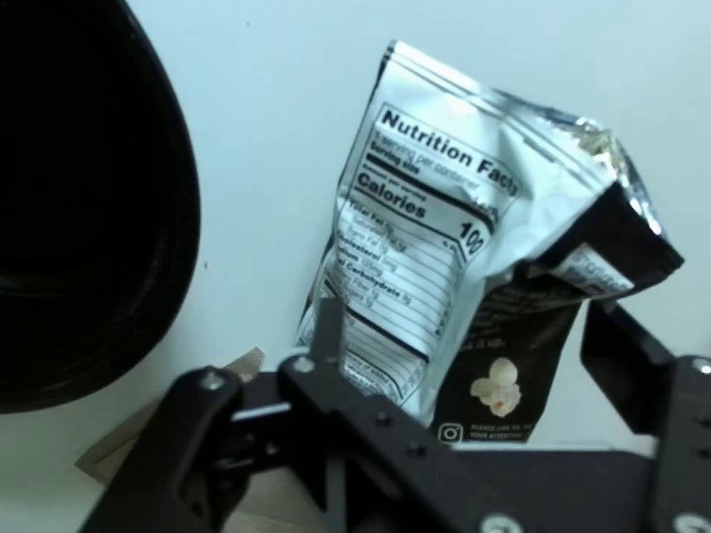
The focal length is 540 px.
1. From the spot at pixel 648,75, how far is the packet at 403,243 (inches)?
approx 4.1 inches
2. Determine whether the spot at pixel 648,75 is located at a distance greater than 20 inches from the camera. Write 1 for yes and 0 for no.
0
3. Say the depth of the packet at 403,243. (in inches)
6.9 inches.
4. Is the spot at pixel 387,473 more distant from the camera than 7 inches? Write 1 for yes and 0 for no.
0
